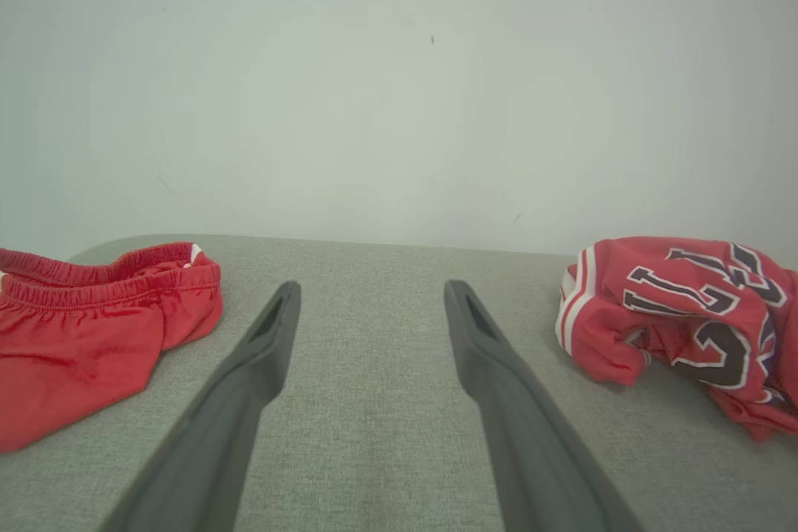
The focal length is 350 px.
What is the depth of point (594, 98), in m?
0.522
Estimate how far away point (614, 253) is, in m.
0.279
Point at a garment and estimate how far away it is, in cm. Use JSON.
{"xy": [688, 301], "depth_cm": 21.1}
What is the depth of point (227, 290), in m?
0.330
